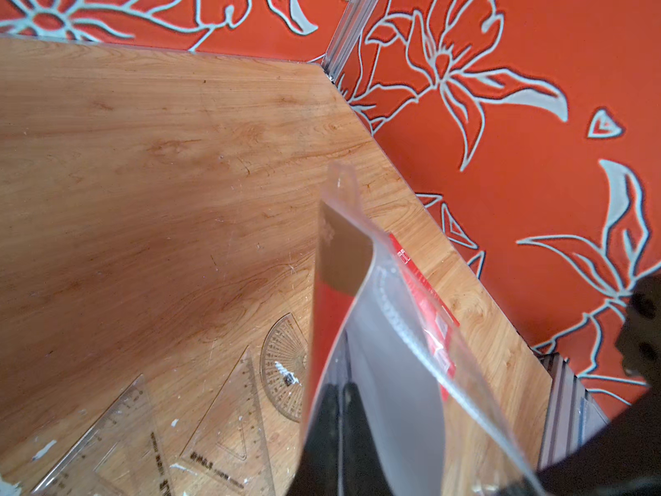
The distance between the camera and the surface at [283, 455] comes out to 0.236 m.
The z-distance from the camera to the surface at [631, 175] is 0.374 m.
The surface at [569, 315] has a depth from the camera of 0.487 m.
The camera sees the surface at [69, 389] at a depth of 0.195 m.
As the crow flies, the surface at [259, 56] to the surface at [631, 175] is 0.616 m.
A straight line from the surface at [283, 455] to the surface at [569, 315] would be 0.533 m long.
